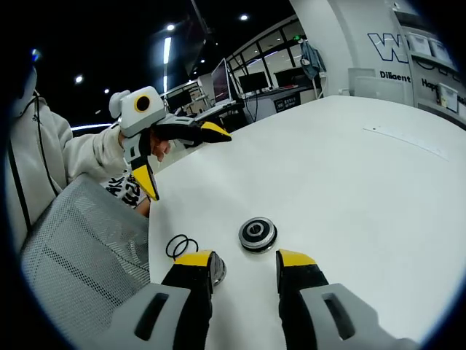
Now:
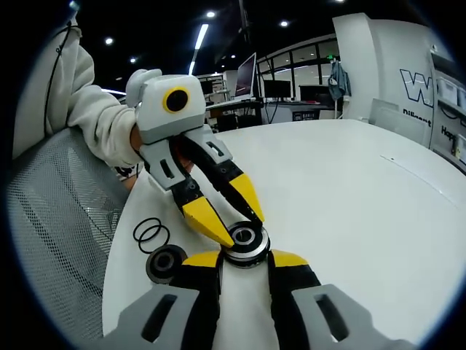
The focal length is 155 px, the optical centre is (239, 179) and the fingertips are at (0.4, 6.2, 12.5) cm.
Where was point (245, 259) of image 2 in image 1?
[258, 246]
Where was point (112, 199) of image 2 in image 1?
[129, 228]
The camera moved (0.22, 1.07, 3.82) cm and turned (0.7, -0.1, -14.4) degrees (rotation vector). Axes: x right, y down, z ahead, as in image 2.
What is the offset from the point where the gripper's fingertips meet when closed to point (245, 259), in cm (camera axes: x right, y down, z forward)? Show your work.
Same point in image 1: (258, 246)
Lens distortion: small
Corrected for the turn = (258, 246) rotated by (-0.7, 0.1, 14.4) degrees = (241, 251)
Parallax in y = 251 - 259 = -8 px, too small to triangulate
Depth: about 10.8 cm
Right of the camera: about 0.5 cm
Down from the camera: about 6.2 cm
Offset = (right, down, depth) - fingertips = (0.5, 6.2, 10.8) - (0.4, 6.2, 12.5) = (0.1, 0.0, -1.7) cm
Is that point where the fingertips would close? yes
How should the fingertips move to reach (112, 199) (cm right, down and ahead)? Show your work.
Same point in image 1: (129, 228)
Lens distortion: too large to triangulate
Depth: about 21.0 cm
Right of the camera: about -23.3 cm
Down from the camera: about 3.7 cm
Offset = (right, down, depth) - fingertips = (-23.3, 3.7, 21.0) - (0.4, 6.2, 12.5) = (-23.7, -2.5, 8.5) cm
Is that point where the fingertips would close? no
